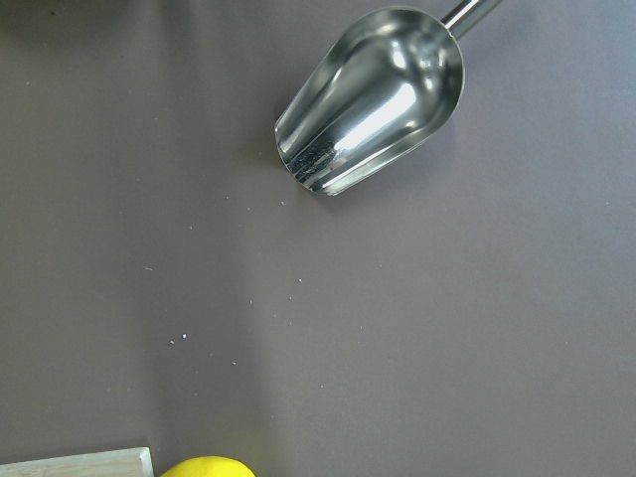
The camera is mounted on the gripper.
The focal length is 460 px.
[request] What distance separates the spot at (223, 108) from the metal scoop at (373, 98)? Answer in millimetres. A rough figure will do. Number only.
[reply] 119
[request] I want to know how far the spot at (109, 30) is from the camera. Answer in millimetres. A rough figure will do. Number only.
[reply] 363
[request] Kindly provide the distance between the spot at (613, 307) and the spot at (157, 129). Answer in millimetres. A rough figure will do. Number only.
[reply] 392
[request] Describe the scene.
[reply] A shiny metal scoop lies on a plain grey-brown surface near the top, with its handle running out of the frame. At the bottom left, a pale wooden-looking edge and a rounded yellow object are only partly in view. The rest of the surface is mostly empty, with a few small specks and a soft shadow band.
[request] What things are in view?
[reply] A shiny metal scoop, part of a rounded yellow object, the edge of a pale wooden-looking item and a dark shape in the top left corner are in view.
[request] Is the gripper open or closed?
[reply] I can't tell, because no gripper fingers are clearly visible in the photo.
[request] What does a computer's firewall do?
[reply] It monitors network traffic and blocks connections that its rules don't allow.
